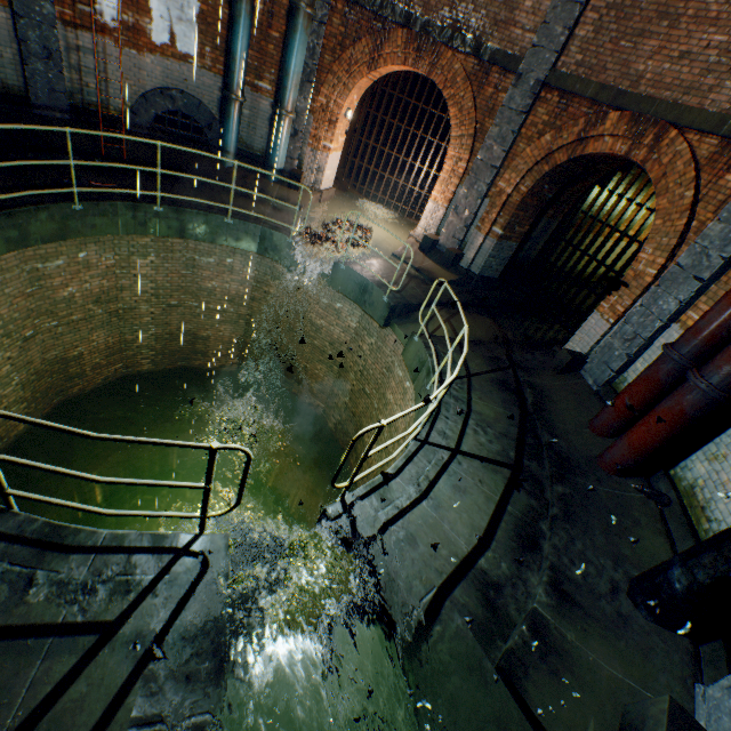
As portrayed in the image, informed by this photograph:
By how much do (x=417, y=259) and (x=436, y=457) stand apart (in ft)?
22.4

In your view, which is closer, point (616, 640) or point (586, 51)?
point (616, 640)

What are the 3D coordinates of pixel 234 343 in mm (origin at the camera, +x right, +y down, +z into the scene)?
(-3983, -678, 11133)

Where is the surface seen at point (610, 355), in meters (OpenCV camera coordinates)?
(4.61, -0.18, 6.88)

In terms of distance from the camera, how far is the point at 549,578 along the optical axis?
3.97m

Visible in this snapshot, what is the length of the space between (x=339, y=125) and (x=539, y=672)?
12.2 meters

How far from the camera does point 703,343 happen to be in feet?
16.4

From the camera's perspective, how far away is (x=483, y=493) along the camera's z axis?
471 cm

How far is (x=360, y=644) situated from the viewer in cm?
322

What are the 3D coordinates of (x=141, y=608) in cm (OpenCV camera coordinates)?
(-166, 180, 271)

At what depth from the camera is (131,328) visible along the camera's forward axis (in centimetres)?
948

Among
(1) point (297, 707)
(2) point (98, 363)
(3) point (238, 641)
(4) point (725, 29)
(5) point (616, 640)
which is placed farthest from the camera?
(2) point (98, 363)

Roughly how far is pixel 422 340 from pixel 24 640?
6.26m

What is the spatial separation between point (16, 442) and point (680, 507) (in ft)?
40.4

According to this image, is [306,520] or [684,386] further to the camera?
[306,520]

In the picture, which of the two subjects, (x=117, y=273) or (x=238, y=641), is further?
(x=117, y=273)

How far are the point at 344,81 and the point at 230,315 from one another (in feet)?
23.0

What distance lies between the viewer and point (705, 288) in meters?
5.71

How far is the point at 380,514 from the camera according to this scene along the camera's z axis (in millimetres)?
3980

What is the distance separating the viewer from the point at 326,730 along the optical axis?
2.71 meters

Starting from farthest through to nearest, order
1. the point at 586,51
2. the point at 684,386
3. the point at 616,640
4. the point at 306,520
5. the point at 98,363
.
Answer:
the point at 306,520 > the point at 98,363 > the point at 586,51 > the point at 684,386 > the point at 616,640

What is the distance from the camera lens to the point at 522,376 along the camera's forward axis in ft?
23.8

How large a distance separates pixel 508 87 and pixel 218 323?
9493 mm
